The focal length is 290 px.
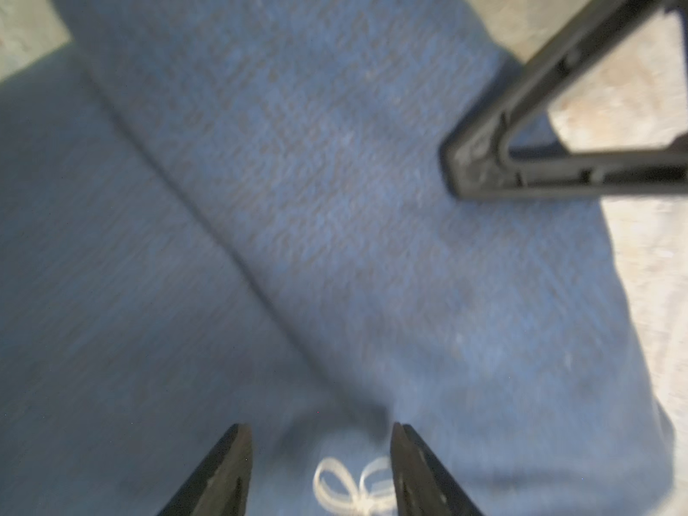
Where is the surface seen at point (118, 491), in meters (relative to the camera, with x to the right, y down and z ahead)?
(-0.078, 0.075, 0.092)

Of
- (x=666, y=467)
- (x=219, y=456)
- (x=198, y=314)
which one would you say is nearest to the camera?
(x=219, y=456)

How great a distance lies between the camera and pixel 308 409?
107mm

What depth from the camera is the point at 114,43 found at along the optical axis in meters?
0.086

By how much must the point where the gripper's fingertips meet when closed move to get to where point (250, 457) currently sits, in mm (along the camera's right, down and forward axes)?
(-26, 11, 1)

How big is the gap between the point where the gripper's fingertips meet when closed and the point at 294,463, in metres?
0.026

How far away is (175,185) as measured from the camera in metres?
0.091

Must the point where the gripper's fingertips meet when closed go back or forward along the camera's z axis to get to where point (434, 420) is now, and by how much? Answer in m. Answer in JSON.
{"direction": "forward", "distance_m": 0.019}

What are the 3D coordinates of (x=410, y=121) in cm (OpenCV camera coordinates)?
(2.1, -4.0, 9.3)

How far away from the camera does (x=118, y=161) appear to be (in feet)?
0.290

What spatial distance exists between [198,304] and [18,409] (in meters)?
0.063

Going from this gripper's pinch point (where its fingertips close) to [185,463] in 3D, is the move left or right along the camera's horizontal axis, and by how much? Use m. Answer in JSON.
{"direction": "left", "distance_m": 0.051}

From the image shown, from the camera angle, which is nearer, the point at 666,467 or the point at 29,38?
the point at 29,38

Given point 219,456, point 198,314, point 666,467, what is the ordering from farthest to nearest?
point 666,467 → point 198,314 → point 219,456

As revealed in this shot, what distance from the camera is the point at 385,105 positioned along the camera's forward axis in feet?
0.295

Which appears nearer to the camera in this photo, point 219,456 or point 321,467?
point 219,456

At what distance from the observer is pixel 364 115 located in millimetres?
88

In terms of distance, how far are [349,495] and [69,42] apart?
174mm

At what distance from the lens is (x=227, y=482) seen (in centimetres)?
7.0

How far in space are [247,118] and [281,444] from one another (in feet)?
0.345

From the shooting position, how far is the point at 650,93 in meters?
0.145

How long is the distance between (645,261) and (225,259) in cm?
19.1

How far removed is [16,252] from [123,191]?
3.6 centimetres

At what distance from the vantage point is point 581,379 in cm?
12.5

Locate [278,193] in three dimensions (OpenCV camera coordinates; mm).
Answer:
(-20, -18, 86)

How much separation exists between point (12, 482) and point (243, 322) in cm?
8.6
